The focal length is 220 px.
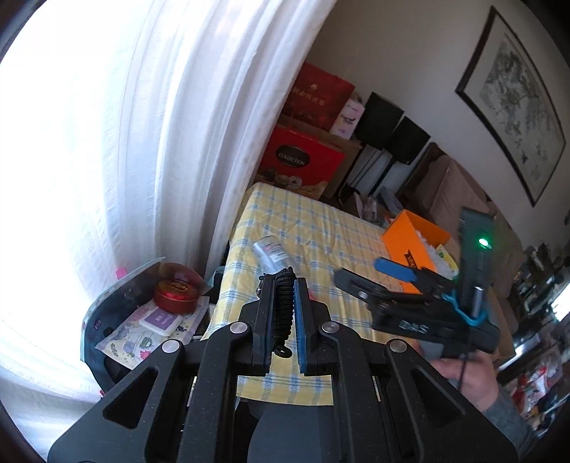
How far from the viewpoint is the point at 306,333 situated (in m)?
0.076

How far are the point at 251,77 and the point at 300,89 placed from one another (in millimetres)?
388

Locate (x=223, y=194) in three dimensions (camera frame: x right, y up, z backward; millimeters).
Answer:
(-129, 83, -460)

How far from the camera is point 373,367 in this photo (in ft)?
0.208

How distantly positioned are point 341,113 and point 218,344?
81.7 centimetres

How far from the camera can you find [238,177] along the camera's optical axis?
1.330 ft

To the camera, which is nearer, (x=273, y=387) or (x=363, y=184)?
(x=273, y=387)

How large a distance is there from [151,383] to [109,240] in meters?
0.339

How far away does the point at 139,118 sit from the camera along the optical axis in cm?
21.0

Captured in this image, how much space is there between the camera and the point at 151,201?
329mm

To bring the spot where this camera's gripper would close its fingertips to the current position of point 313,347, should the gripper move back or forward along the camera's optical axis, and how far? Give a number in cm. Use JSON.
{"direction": "back", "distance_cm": 5.8}

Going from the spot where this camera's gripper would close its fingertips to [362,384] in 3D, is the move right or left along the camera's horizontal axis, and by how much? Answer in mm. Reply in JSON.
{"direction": "right", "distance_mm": 24}

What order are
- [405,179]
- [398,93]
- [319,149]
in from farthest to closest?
[405,179], [398,93], [319,149]

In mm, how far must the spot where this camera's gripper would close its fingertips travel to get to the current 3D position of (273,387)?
137

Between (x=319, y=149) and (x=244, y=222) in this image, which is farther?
(x=319, y=149)

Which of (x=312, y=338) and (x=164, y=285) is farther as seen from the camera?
(x=164, y=285)

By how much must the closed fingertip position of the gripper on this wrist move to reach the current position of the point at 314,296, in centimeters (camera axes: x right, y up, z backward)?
(4.4, -5.4, -16.2)

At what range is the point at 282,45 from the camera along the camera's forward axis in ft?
0.838

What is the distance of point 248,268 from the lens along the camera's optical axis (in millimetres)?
288

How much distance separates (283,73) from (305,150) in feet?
1.265

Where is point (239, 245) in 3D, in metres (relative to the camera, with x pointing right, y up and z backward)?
(-0.062, -0.019, -0.309)

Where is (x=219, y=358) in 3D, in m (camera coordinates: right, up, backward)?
(-0.020, -0.041, -0.061)

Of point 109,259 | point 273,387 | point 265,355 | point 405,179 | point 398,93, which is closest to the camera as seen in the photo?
point 265,355

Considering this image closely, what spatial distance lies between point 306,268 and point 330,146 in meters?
0.495

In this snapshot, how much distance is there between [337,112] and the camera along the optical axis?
672 mm

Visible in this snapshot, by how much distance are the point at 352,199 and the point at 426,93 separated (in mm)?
757

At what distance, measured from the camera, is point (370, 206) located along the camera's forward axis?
0.864 metres
